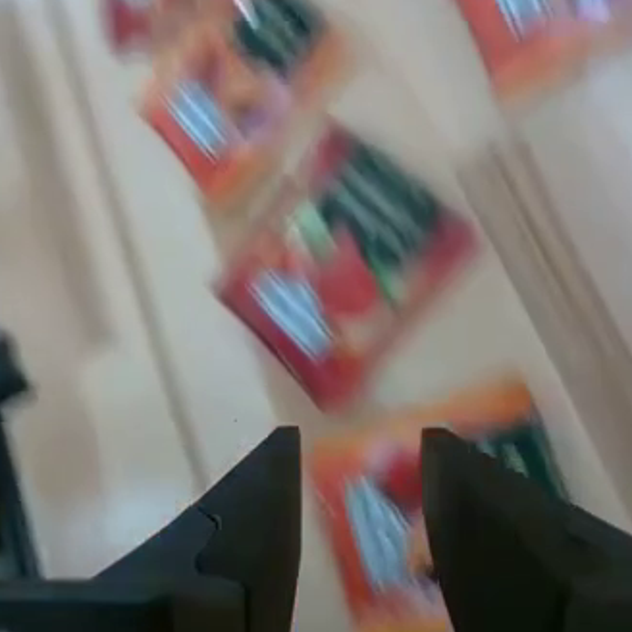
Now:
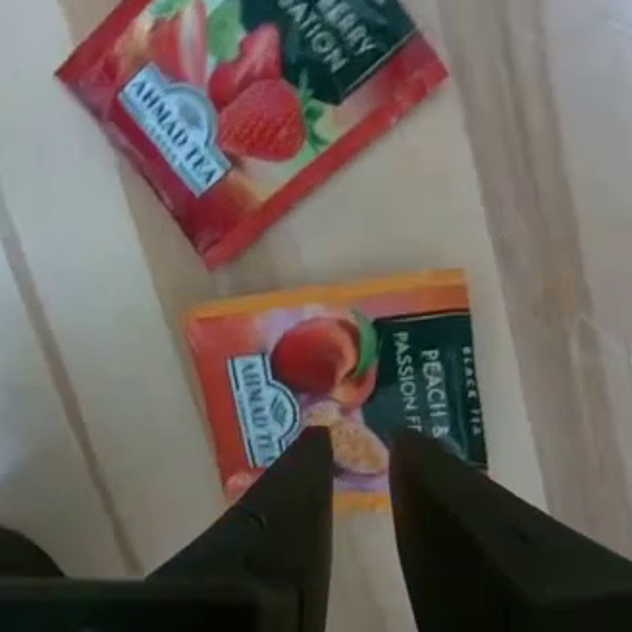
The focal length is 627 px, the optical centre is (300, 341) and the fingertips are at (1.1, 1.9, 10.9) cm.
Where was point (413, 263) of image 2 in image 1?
[482, 379]
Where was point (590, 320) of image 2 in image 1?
out of view
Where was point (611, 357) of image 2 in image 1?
out of view
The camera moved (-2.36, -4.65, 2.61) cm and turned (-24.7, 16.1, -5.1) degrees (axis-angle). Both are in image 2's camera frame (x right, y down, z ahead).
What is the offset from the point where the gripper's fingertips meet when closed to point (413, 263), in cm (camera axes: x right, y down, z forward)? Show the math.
Match in image 1: (482, 379)
Lens distortion: small
Corrected for the turn = (482, 379) rotated by (24.7, -16.1, 5.1) degrees = (313, 109)
Shift in y = 109 - 263 = -154 px
Pixels from centre = 109 - 341 = -232 px
Depth = (focal length * move down - pixels from centre * move ahead) / shift = (627 * (-4.65) - (-232) * 2.61) / (-154) = (-2915.55 - (-605.52)) / (-154) = -2310.03 / (-154) = 15.0 cm
Right of the camera = (x - centre x) * depth / focal length = (413 - 300) * 15.0 / 627 = 2.7 cm
Down from the camera = (y - centre y) * depth / focal length = (263 - 341) * 15.0 / 627 = -1.9 cm
Offset = (right, down, depth) - fingertips = (2.7, -1.9, 15.0) - (1.1, 1.9, 10.9) = (1.6, -3.8, 4.1) cm
Between the fingers? no
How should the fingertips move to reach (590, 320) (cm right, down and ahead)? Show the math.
Match in image 1: out of view, so can't triangulate
Depth: about 14.9 cm
Right of the camera = (x - centre x) * depth / focal length = (590 - 300) * 14.9 / 627 = 6.9 cm
Down from the camera = (y - centre y) * depth / focal length = (320 - 341) * 14.9 / 627 = -0.5 cm
Offset = (right, down, depth) - fingertips = (6.9, -0.5, 14.9) - (1.1, 1.9, 10.9) = (5.8, -2.4, 4.0) cm
Between the fingers? no
